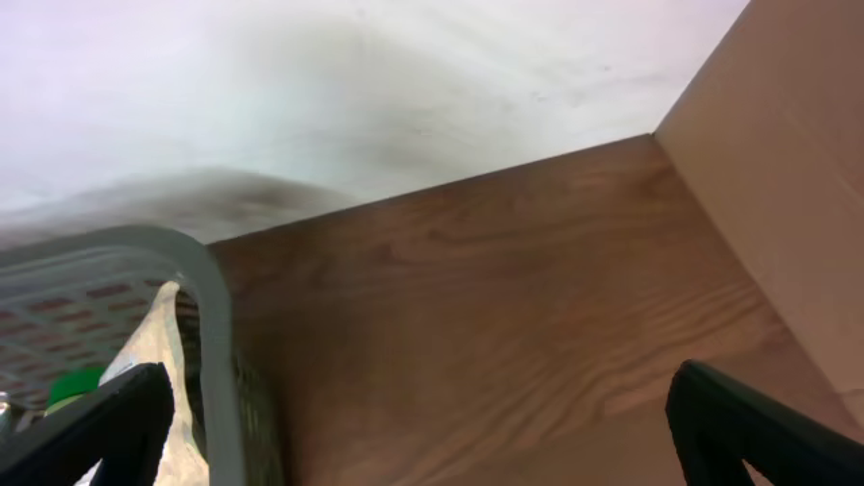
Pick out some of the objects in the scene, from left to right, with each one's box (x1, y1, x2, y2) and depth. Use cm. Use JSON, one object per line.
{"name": "gray plastic basket", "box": [0, 227, 282, 486], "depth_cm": 29.9}
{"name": "green bottle cap", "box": [47, 367, 105, 408], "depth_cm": 38.4}

